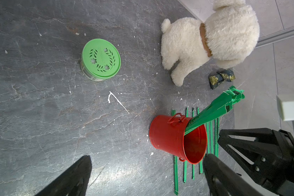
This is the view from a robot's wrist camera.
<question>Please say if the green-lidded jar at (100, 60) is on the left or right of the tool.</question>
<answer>left</answer>
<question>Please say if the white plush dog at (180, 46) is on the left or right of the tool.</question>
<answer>right</answer>
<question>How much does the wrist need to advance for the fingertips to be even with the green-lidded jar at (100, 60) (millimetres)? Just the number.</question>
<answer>153</answer>
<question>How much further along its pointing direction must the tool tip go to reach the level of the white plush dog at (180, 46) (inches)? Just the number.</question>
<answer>11.0</answer>
